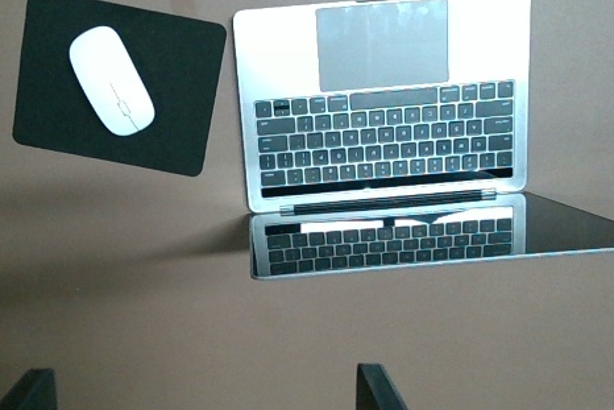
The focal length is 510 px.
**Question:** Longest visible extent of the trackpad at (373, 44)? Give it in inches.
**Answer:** close to 5.2in

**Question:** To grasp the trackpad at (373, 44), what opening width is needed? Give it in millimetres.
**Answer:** Best guess: 85mm.

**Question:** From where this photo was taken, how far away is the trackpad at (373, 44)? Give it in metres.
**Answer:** It's roughly 0.522m from the lens.

